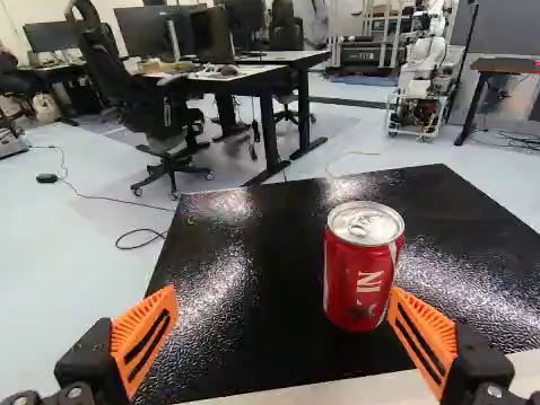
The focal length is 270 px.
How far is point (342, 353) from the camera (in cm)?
23.1
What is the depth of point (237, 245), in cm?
35.4
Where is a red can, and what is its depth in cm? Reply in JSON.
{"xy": [363, 264], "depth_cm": 19.2}
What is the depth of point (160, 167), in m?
2.36
